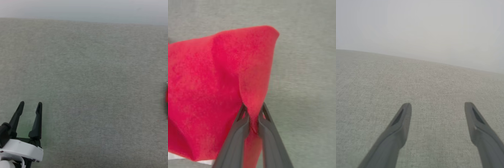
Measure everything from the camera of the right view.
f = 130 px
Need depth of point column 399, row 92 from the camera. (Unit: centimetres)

24.8 cm.

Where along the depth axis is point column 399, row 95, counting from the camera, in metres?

0.241 m.

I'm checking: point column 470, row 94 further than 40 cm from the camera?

No.

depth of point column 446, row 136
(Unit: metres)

0.178 m.

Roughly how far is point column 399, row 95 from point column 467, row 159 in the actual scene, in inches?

5.7 in.

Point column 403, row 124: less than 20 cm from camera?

Yes.

